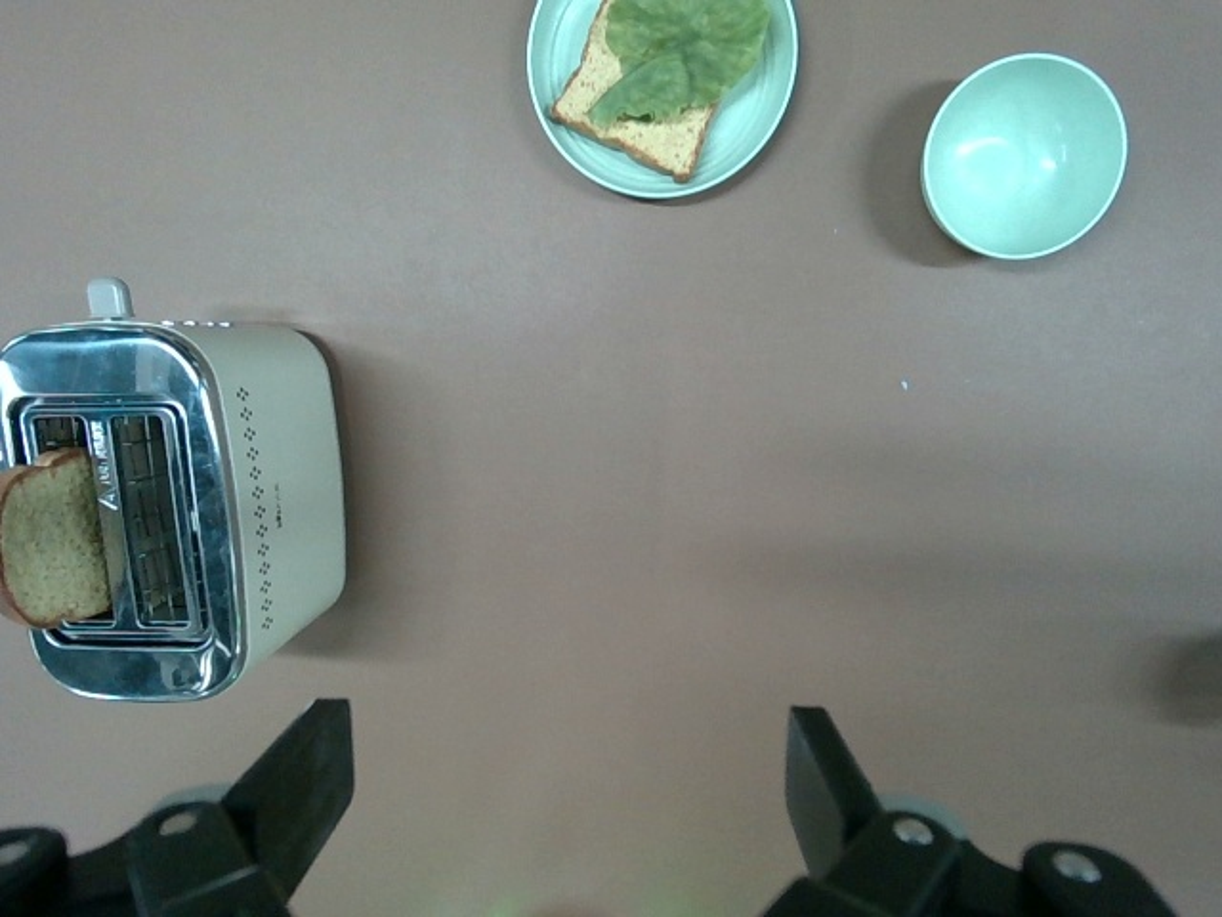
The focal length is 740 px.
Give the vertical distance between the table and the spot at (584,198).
around 0.000 m

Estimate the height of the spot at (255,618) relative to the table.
around 0.149 m

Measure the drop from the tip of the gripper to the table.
around 0.458 m

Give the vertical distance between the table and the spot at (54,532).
around 0.186 m

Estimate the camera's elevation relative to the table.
around 0.608 m

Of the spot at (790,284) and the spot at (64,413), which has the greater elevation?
the spot at (64,413)

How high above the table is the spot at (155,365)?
around 0.172 m

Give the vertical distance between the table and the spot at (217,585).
around 0.168 m

